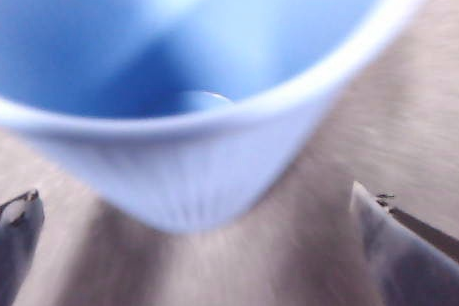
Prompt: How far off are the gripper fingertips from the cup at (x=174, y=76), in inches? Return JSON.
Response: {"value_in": 2.0}

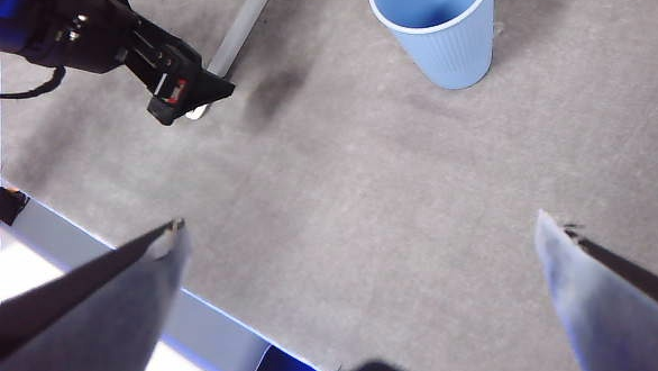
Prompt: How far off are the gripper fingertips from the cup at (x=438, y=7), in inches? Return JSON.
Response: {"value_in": 11.8}

